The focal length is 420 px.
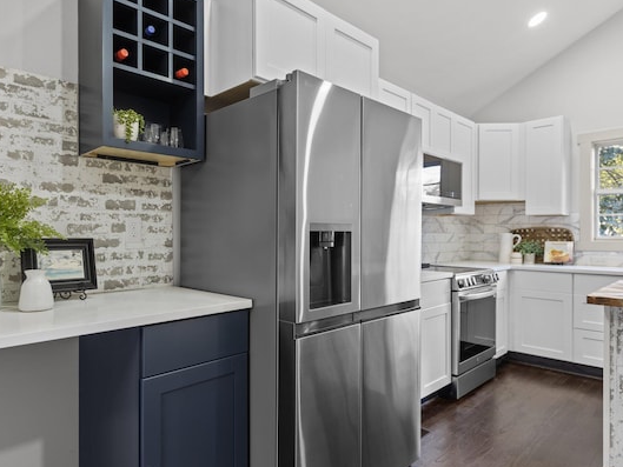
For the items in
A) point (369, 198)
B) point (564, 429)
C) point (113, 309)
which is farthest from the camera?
point (564, 429)

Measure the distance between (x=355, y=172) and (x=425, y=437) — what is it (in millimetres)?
1771

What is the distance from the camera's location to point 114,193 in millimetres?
2006

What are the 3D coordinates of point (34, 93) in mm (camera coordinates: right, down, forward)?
(-1197, -606, 1749)

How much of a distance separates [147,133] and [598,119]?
4.42 metres

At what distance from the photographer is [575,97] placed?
4495mm

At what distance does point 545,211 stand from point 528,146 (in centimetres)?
68

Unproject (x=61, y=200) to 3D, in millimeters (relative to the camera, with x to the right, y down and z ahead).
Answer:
(-1122, -148, 1823)

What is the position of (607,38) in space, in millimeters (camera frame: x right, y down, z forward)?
(2907, -1929, 4341)

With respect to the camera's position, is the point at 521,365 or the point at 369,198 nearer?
the point at 369,198

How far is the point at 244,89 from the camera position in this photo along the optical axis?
2.08 metres

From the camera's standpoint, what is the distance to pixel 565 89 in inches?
179

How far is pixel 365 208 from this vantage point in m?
1.97

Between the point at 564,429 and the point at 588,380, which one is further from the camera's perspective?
the point at 588,380

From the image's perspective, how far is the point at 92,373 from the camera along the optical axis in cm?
167

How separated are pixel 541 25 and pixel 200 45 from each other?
11.5 feet

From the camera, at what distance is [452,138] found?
157 inches

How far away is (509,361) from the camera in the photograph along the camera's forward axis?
13.9 ft

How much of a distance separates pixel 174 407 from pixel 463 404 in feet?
7.85

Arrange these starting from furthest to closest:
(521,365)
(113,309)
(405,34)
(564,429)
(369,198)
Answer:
(521,365) > (405,34) > (564,429) > (369,198) > (113,309)

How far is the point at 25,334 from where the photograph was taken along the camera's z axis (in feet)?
3.86

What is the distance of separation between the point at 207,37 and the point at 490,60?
319 cm

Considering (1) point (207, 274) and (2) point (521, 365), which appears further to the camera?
(2) point (521, 365)
